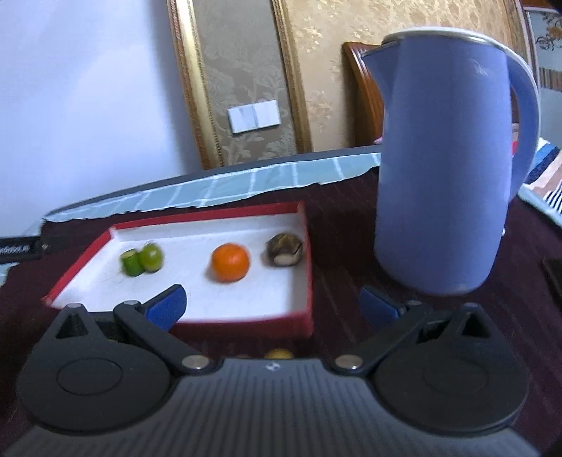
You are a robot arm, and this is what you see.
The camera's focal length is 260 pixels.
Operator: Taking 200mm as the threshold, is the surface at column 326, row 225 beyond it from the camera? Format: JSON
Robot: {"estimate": true}
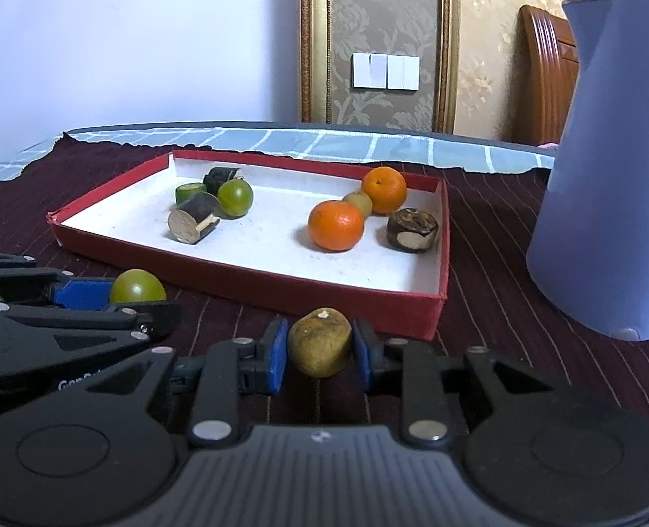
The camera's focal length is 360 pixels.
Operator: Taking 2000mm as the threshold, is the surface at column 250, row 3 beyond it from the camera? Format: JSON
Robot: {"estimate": false}
